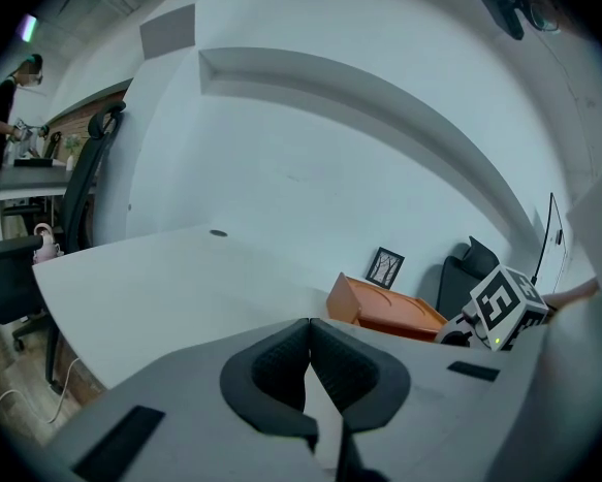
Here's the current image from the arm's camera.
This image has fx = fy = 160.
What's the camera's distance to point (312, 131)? 625 millimetres
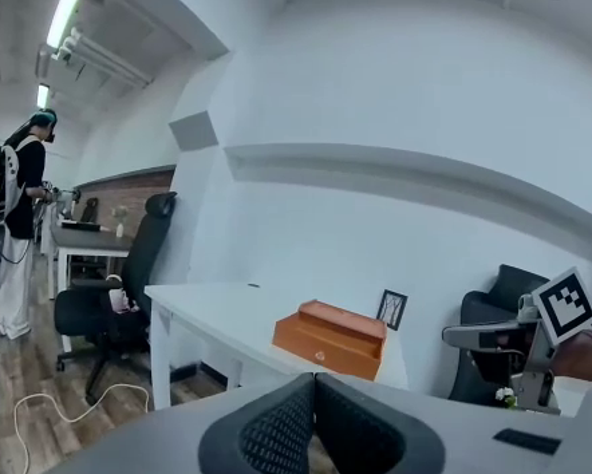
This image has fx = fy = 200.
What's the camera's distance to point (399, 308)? 773 millimetres
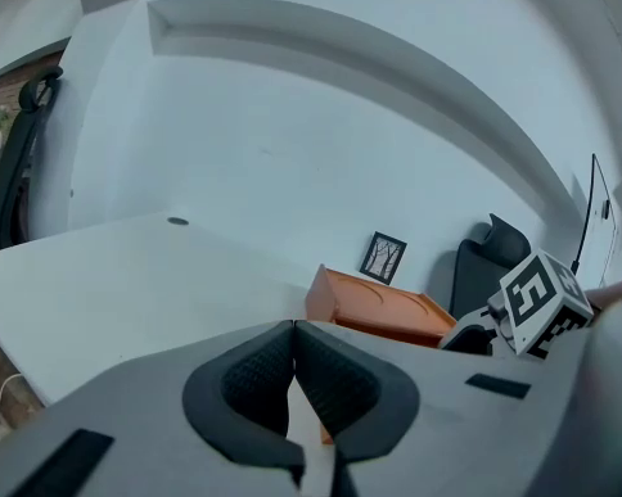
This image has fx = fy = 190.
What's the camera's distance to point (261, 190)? 671 millimetres
